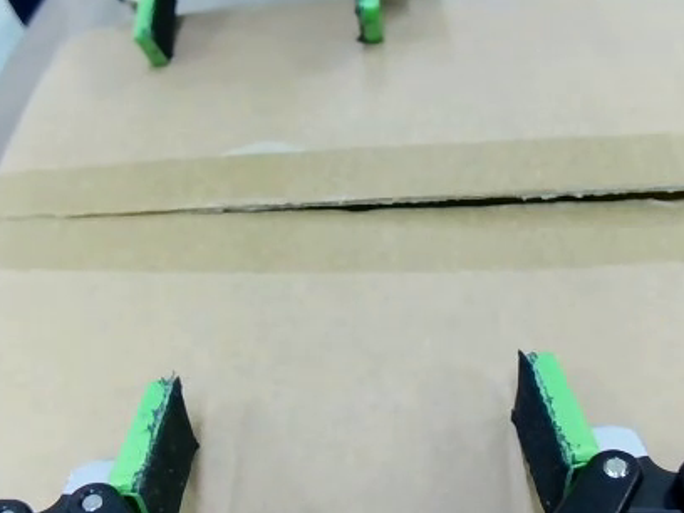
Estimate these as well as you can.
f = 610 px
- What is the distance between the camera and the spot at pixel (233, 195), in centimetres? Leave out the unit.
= 19.8
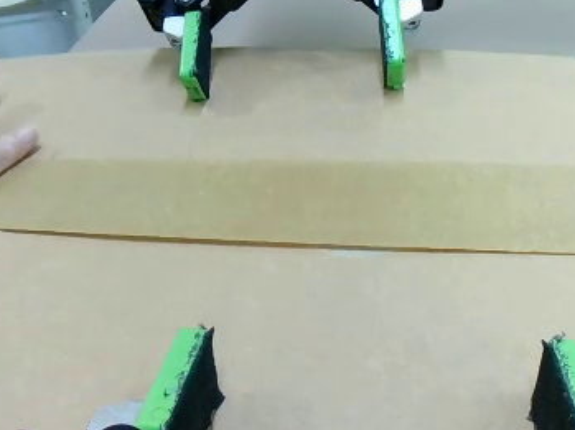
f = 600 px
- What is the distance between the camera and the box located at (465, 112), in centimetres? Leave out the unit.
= 24.7
